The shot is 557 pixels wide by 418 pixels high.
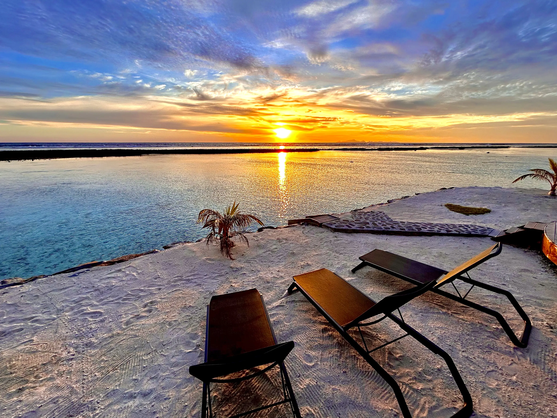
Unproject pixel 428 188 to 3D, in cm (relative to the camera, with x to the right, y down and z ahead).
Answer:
(1130, -158, 1847)

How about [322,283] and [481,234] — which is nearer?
[322,283]

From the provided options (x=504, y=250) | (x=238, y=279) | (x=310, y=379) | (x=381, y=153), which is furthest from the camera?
(x=381, y=153)

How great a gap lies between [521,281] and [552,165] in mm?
13574

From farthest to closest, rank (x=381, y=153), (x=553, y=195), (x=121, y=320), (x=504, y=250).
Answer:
1. (x=381, y=153)
2. (x=553, y=195)
3. (x=504, y=250)
4. (x=121, y=320)

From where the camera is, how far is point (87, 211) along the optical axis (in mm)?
11992

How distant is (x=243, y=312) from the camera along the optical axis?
3693 mm

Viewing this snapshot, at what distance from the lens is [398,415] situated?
2.60 metres

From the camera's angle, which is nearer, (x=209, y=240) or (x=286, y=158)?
(x=209, y=240)

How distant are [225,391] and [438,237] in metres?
7.26

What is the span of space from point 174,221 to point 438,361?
10.1m

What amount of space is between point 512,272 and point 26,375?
28.0 feet

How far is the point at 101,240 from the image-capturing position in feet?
28.0

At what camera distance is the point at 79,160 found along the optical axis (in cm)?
3769

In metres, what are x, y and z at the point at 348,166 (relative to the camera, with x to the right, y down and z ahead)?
(9.57, -5.76, 33.38)

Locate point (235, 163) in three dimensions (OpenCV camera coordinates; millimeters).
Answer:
(-6432, -6892, 37031)

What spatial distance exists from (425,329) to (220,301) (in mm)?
3221

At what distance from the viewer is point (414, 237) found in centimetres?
761

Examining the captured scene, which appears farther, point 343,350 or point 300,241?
point 300,241

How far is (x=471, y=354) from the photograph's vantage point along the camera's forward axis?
3.29 meters

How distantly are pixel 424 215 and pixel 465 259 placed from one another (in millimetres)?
4581

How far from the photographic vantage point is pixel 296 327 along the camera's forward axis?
12.6 ft

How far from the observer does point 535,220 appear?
8844mm
